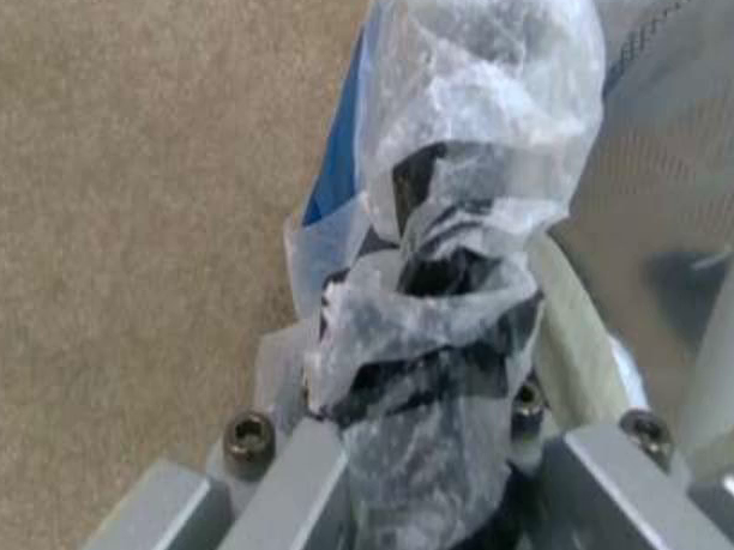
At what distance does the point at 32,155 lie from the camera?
1.114 feet

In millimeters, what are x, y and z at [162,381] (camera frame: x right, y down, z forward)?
(-120, 47, 339)

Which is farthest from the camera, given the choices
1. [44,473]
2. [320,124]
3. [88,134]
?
[320,124]

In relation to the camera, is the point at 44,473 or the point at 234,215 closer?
the point at 44,473

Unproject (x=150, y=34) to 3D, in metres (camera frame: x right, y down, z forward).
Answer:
(-0.145, -0.121, 0.384)

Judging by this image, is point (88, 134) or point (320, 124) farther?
point (320, 124)

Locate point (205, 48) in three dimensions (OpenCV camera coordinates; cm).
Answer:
(-11.1, -11.7, 39.7)

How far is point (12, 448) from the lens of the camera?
0.995ft

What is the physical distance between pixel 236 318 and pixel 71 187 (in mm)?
115

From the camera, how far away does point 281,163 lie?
1.308 feet

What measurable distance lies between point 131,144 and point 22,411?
0.442 feet

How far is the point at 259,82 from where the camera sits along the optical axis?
1.333ft

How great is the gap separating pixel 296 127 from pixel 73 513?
0.750 ft

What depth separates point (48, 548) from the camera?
0.987 feet

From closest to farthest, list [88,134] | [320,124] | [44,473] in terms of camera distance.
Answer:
[44,473], [88,134], [320,124]

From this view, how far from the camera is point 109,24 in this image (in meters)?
0.38

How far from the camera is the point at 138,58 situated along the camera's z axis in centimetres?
37.7

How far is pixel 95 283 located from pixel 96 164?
57 mm

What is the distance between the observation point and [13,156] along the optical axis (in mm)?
335

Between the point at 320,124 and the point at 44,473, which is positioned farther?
the point at 320,124

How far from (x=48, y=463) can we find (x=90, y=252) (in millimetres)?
92

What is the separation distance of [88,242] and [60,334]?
1.72 inches

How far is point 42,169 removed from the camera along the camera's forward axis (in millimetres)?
340
